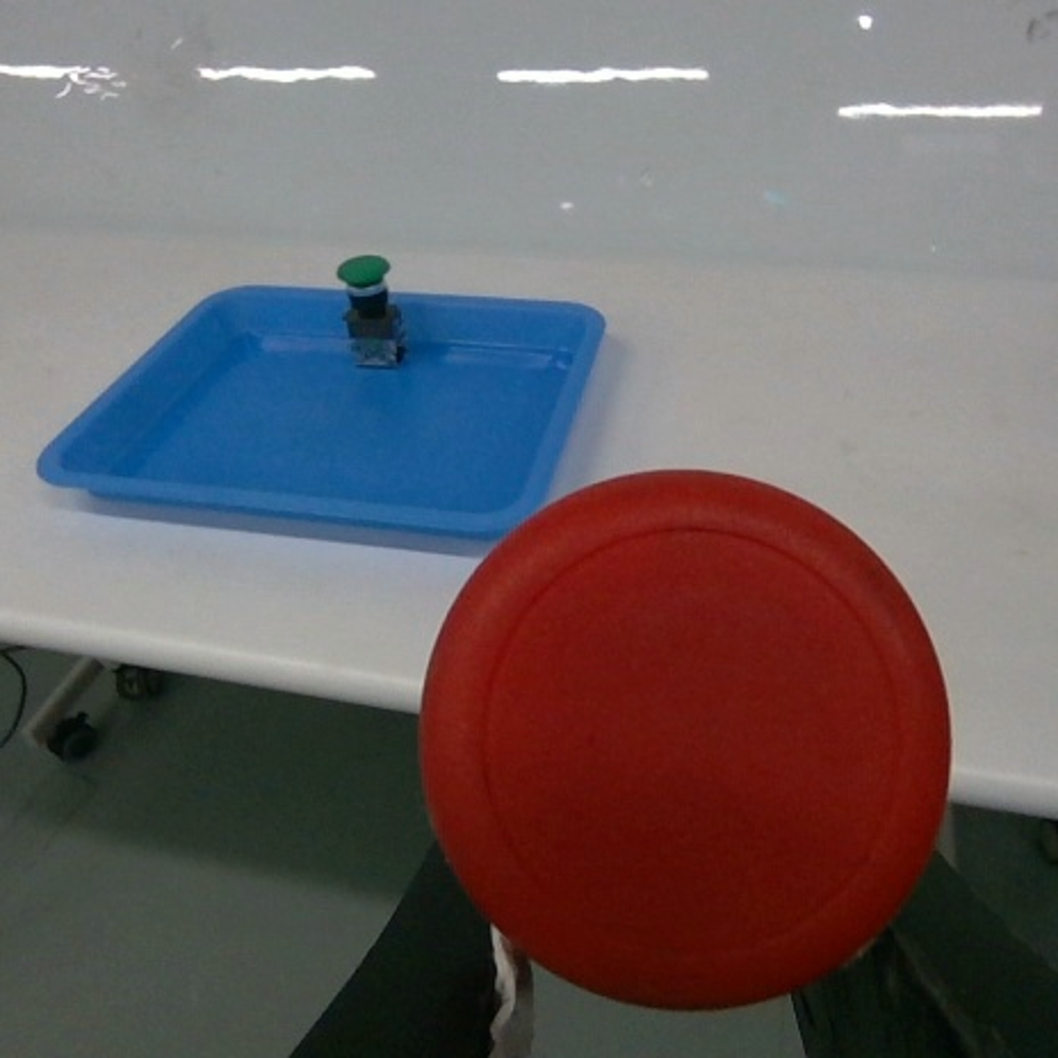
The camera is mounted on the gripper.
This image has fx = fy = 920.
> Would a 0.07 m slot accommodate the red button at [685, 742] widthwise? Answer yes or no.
yes
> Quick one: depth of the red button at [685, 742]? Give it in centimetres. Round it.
6
